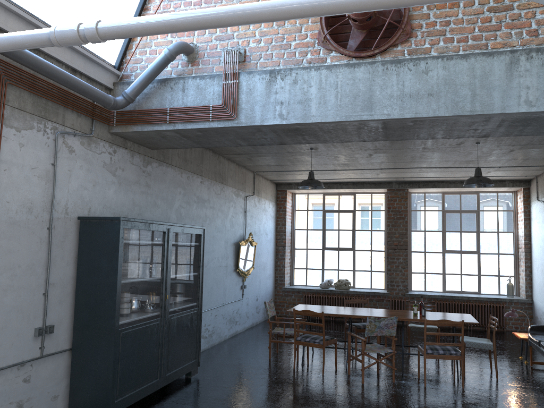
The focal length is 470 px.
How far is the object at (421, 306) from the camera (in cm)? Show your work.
Edge pixels: (421, 295), (422, 316)
Actual size ~ 35.5 cm
Apparent size = sqrt((422 - 421)**2 + (316 - 295)**2) = 21 px
Distance = focal length * actual size / apparent size = 470 * 35.5 / 21 = 794.5 cm
